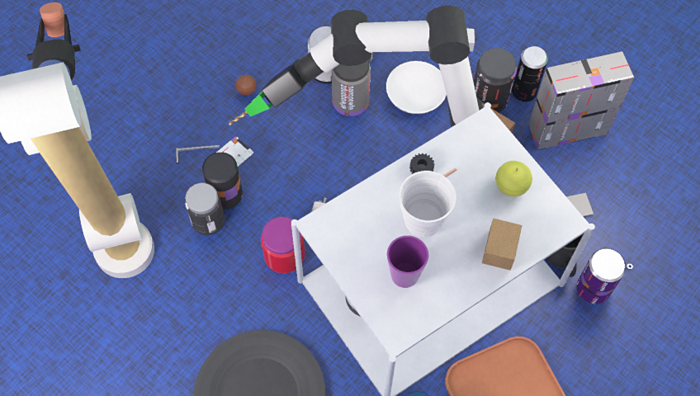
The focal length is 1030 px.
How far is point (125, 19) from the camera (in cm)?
222.2
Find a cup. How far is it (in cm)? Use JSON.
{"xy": [407, 260], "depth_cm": 167.8}
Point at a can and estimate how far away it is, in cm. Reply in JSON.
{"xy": [224, 178], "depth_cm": 191.8}
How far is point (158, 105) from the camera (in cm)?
212.8
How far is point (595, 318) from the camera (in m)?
1.930
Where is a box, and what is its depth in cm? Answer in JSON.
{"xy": [502, 244], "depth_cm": 165.4}
